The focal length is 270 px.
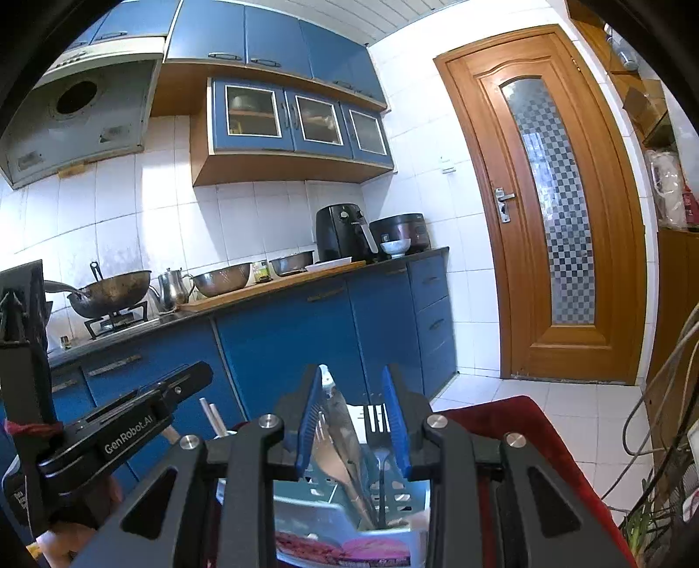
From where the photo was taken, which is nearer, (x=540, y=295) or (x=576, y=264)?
(x=576, y=264)

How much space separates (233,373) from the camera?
2.101ft

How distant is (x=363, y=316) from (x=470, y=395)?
2.727ft

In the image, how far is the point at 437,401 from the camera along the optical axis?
1.342 metres

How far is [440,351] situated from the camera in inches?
55.21

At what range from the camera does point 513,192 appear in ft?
3.509

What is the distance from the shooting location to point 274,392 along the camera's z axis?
72.2 cm

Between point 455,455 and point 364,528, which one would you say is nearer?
point 455,455

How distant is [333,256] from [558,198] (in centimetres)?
113.8

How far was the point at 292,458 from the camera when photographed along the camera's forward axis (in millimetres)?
67

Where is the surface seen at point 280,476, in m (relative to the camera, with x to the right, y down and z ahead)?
(-0.021, 0.051, 0.065)

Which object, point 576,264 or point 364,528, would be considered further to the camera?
point 576,264

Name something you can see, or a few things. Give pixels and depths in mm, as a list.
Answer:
- wooden spatula (336, 468): 171 mm
- fork (382, 459): 180 mm
- caddy (349, 520): 127 mm
- knife (338, 415): 186 mm

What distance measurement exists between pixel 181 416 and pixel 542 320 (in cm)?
154.8

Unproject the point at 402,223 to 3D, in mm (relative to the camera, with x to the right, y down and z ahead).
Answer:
(266, -408, 1315)

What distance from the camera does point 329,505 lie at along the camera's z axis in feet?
0.416

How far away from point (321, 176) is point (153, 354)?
126.4 centimetres

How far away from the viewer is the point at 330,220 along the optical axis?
46.31 inches
